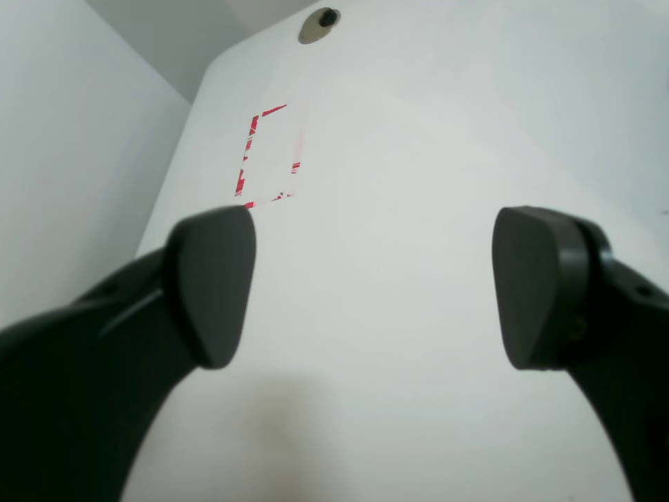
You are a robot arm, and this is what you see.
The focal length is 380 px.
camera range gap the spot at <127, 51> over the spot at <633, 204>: 595 millimeters
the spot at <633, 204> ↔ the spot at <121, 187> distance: 769 millimeters
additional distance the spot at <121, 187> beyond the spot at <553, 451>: 558 millimeters
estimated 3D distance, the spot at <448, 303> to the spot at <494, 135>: 143 millimeters
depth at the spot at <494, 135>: 285 millimeters
